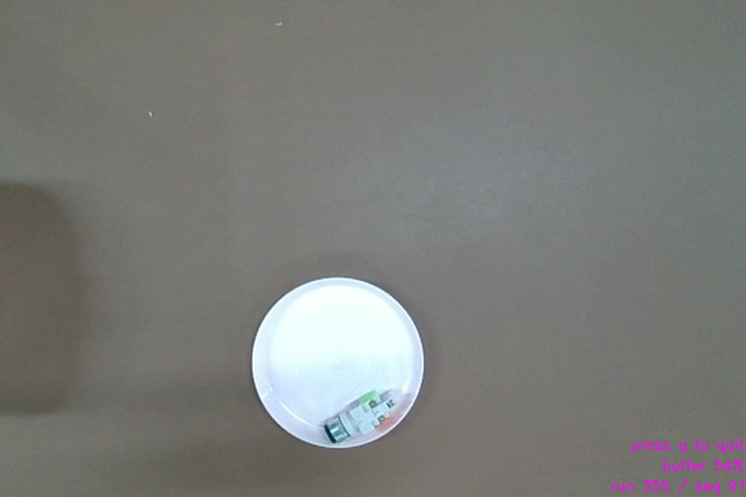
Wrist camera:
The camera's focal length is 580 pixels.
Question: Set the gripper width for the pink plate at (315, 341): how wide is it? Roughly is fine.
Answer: 19 cm

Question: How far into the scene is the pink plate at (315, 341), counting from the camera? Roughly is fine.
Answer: 63 cm

